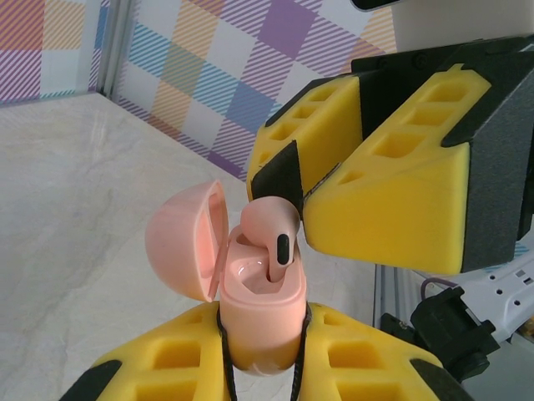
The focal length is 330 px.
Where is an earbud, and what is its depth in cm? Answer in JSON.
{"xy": [269, 219], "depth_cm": 8.4}
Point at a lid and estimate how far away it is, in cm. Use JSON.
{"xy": [186, 237], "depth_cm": 8.5}
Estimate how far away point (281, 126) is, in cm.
12.0
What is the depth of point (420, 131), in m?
0.08
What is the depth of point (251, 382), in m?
0.36
